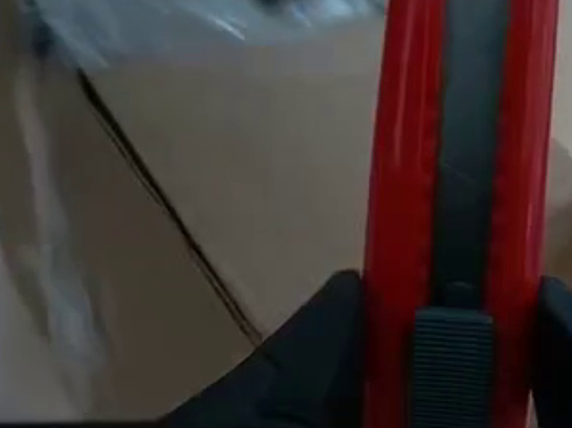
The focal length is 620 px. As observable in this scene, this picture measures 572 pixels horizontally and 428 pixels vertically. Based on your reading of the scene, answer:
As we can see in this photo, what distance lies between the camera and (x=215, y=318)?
18.6 cm

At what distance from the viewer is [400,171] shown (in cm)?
9.2

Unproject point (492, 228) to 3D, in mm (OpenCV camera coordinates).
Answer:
(31, 2, 89)

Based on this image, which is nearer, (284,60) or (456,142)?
(456,142)

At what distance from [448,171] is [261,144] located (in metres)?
0.12

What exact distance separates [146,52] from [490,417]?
0.560ft

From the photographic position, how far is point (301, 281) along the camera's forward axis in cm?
17.6

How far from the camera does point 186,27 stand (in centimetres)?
22.7

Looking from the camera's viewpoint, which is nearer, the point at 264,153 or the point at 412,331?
the point at 412,331

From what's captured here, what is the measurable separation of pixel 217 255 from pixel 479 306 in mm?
102

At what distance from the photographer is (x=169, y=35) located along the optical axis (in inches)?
8.78

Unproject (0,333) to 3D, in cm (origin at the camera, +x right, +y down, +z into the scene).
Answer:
(-20.1, 8.5, 48.7)

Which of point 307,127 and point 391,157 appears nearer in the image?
point 391,157

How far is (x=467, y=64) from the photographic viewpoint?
0.09m

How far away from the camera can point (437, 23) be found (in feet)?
0.30

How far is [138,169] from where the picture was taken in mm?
197

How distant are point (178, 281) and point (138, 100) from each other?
0.193 ft

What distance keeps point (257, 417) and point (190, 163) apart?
0.14 metres

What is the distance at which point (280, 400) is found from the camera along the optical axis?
6.5 cm

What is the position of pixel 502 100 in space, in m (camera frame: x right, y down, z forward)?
(0.032, -0.017, 0.089)

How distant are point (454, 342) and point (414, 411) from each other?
12 mm
